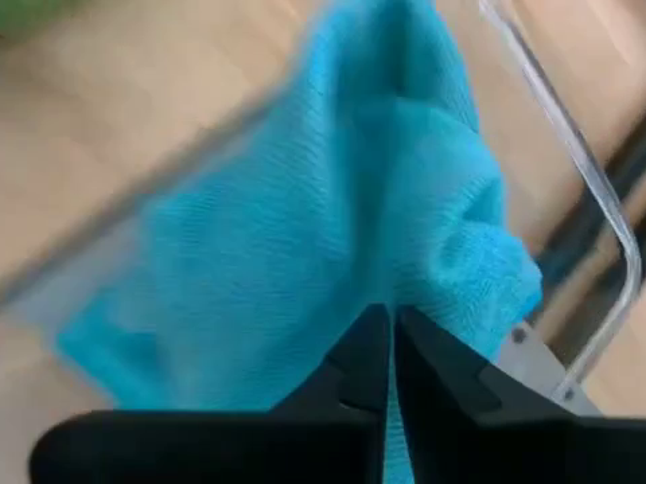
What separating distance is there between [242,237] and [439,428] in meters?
0.090

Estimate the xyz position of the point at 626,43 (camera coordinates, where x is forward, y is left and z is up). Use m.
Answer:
(0.313, -0.231, 0.151)

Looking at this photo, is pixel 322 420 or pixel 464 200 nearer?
pixel 322 420

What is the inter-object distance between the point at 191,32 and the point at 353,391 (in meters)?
0.219

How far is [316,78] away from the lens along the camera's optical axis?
13.0cm

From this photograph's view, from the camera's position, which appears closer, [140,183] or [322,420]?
[322,420]

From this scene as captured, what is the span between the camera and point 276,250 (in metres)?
0.134

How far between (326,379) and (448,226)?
6.0 centimetres

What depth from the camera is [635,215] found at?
0.971ft

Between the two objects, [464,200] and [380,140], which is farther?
[380,140]

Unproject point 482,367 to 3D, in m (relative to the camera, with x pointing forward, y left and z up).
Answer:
(0.069, -0.026, -0.021)

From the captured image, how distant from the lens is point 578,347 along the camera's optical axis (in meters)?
0.270

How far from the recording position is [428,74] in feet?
0.445

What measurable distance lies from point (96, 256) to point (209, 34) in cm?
12.4

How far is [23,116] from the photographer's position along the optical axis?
205mm

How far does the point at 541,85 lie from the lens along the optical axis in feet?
0.952

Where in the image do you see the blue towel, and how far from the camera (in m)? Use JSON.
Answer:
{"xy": [338, 230], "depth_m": 0.128}

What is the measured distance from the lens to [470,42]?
0.899ft
